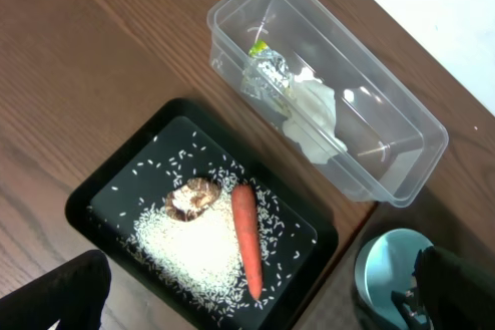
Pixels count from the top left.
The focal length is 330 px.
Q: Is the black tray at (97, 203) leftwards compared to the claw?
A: yes
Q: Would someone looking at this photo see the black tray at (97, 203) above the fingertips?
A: yes
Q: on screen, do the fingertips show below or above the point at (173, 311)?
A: above
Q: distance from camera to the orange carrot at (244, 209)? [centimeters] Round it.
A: around 39 centimeters
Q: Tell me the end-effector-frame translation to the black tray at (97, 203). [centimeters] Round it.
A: 19 centimeters left, 15 centimeters down, 23 centimeters forward
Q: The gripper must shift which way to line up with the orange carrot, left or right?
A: left
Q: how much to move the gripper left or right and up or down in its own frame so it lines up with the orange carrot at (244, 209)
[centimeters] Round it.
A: 2 centimeters left, 16 centimeters down
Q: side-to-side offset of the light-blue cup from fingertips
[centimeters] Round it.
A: 17 centimeters right
